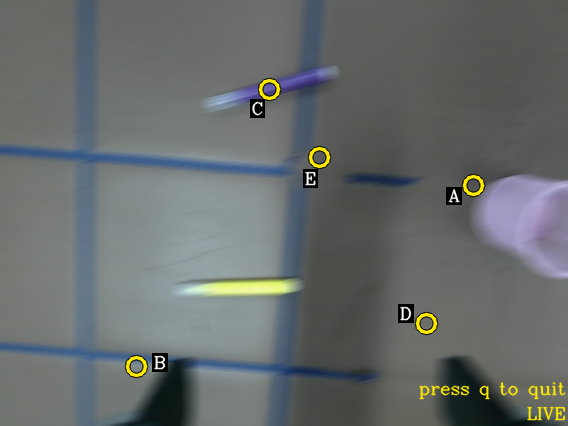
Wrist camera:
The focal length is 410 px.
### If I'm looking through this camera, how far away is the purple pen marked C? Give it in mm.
about 439 millimeters

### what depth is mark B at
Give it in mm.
about 501 millimeters

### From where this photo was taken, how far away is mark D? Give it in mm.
about 488 millimeters

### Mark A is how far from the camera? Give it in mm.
about 461 millimeters

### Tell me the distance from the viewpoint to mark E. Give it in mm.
about 458 millimeters

